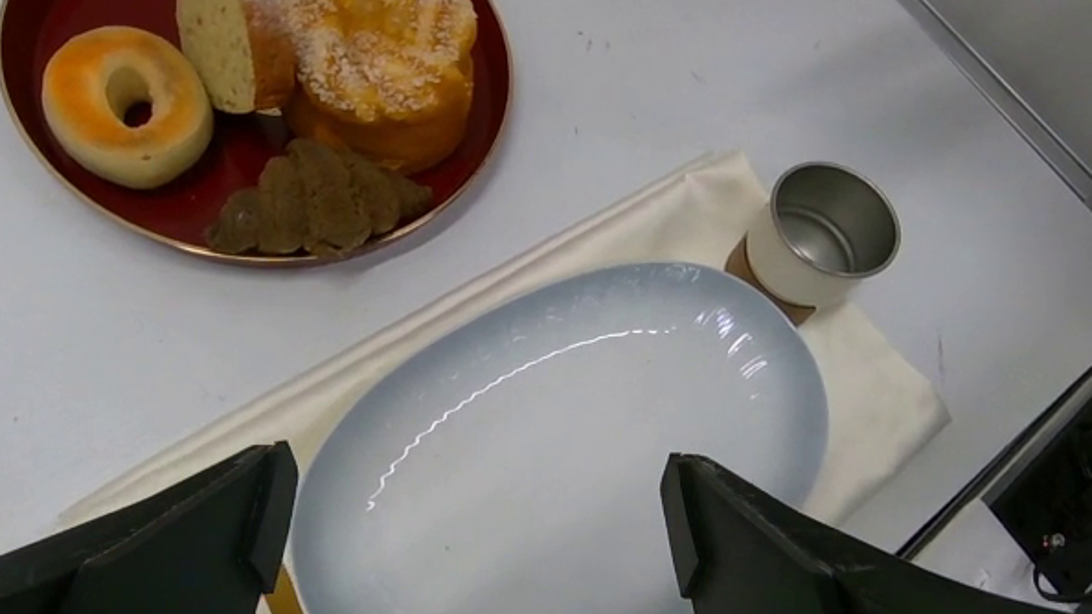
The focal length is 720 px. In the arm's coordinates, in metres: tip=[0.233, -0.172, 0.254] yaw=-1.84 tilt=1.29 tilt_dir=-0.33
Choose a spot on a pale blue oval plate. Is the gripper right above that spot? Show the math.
Pale blue oval plate: pixel (559, 473)
Spot straight below the gripper: (394, 598)
Error right in the picture ~ 0.086 m
Error up in the picture ~ 0.071 m
Picture right, in the arm's axes = (cos(yaw), sin(yaw)) = (cos(-1.84), sin(-1.84)) = (-0.266, -0.964)
Picture up, in the arm's axes = (-sin(yaw), cos(yaw)) = (0.964, -0.266)
Move = error right * picture right + error up * picture up = 0.086 * (-0.266, -0.964) + 0.071 * (0.964, -0.266) = (0.046, -0.102) m
Target = tip + move = (0.233, -0.172) + (0.046, -0.102) = (0.279, -0.274) m
Length of the move = sqrt(0.046**2 + (-0.102)**2) = 0.112 m
Lined up (within 0.02 m)? 0.112 >= 0.02, so no
